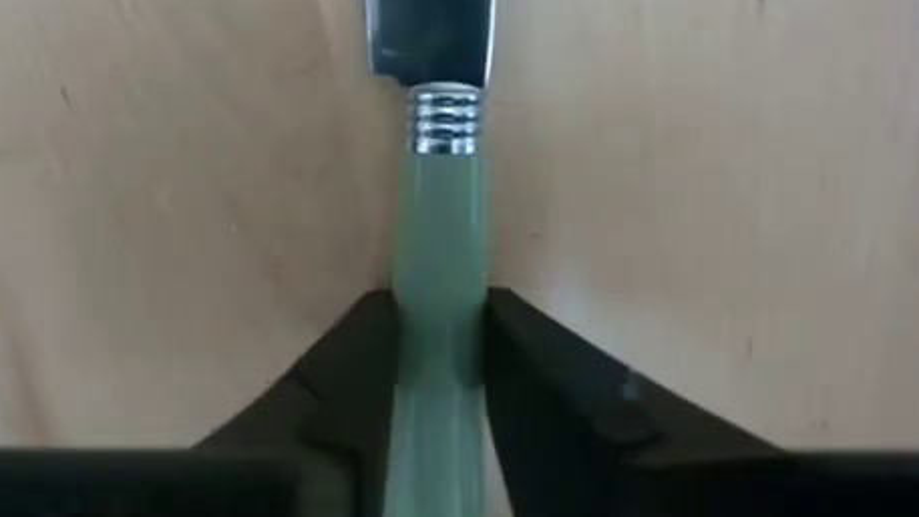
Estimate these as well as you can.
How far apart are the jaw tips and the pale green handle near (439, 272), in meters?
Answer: 0.02 m
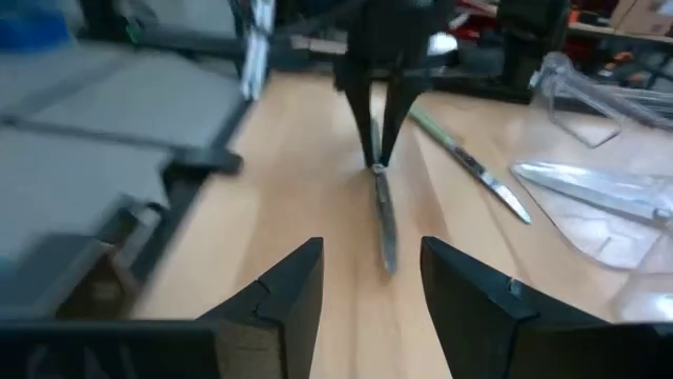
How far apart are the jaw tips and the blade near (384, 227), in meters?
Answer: 0.14 m
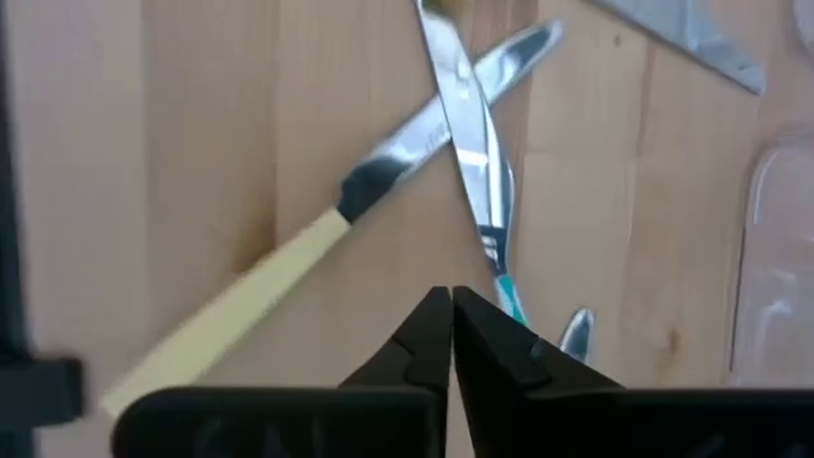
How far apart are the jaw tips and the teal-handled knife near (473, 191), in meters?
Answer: 0.06 m
